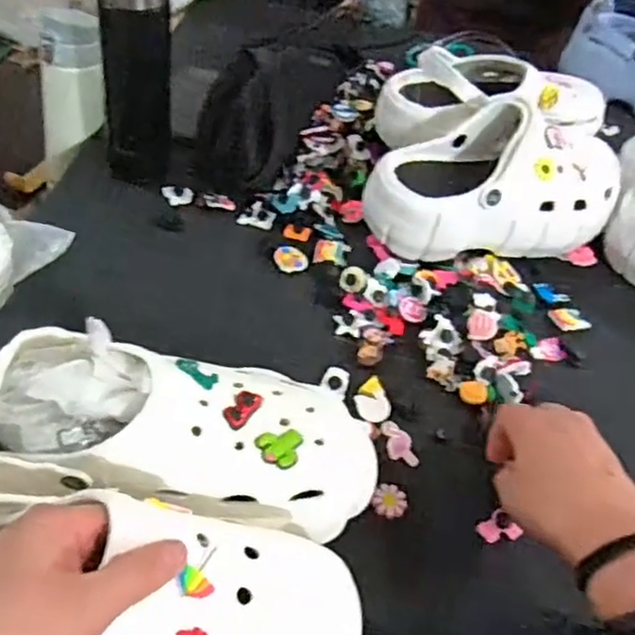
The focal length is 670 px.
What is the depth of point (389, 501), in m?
0.464
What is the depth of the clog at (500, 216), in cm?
64.2
